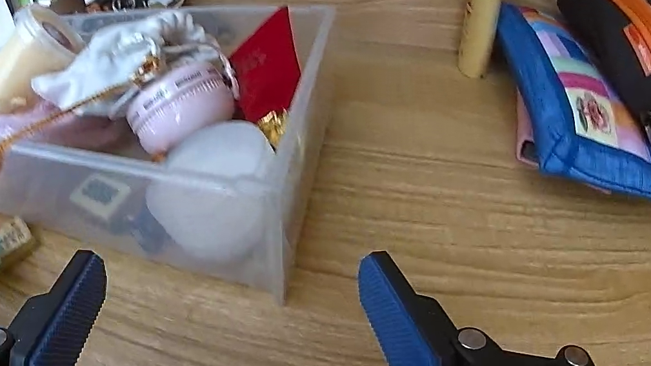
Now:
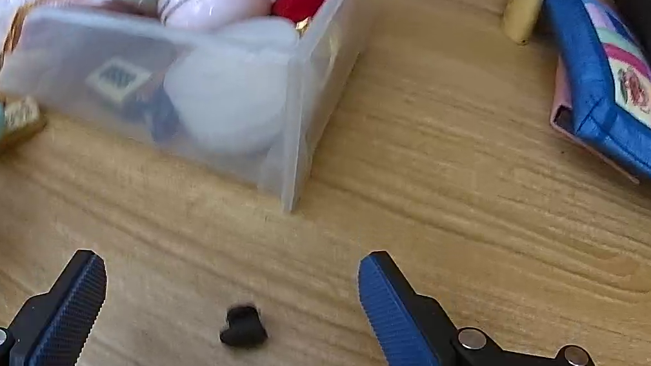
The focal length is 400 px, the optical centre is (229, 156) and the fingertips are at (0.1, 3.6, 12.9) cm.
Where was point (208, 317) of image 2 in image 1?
out of view
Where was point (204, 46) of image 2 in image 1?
[179, 160]
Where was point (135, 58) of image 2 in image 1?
[114, 174]
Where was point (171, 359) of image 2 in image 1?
out of view
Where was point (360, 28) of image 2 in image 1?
[323, 105]
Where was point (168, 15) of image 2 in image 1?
[138, 127]
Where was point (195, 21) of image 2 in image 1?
[166, 130]
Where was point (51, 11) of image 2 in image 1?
[28, 142]
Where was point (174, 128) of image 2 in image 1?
[162, 240]
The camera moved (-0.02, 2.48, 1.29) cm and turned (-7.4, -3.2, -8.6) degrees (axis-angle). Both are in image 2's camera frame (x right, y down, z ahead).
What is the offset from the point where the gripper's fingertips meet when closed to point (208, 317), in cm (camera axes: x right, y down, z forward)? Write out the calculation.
Match in image 1: out of view, so can't triangulate
Depth ≈ 13.8 cm
Right of the camera ≈ -0.8 cm
Down from the camera ≈ 5.9 cm
Offset = (right, down, depth) − fingertips = (-0.8, 5.9, 13.8) − (0.1, 3.6, 12.9) = (-0.9, 2.3, 0.9) cm
Would closing now pinch that exact spot? no
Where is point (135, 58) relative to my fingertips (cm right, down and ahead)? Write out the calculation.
Match in image 1: (114, 174)
Lens distortion: too large to triangulate
Depth ≈ 14.9 cm
Right of the camera ≈ -3.7 cm
Down from the camera ≈ -3.8 cm
Offset = (right, down, depth) − fingertips = (-3.7, -3.8, 14.9) − (0.1, 3.6, 12.9) = (-3.8, -7.4, 2.0) cm
Would closing now pinch that exact spot? no
